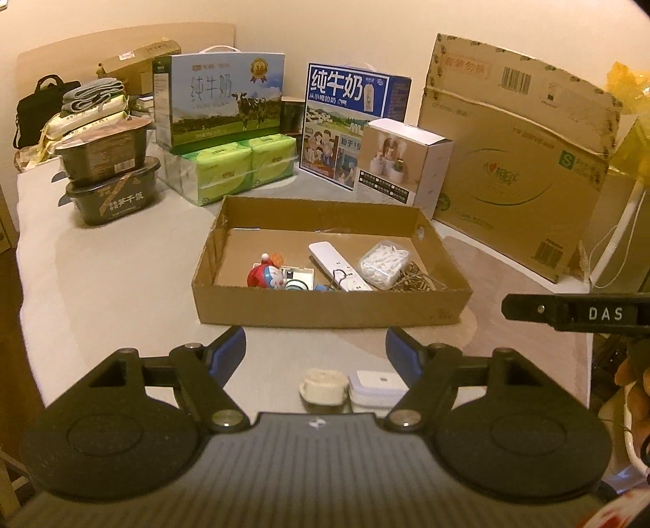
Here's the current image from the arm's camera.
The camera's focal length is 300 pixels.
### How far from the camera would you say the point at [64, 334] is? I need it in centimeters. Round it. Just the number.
28

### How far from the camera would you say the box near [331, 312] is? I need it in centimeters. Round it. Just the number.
33

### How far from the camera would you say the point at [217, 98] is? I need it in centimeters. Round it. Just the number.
51

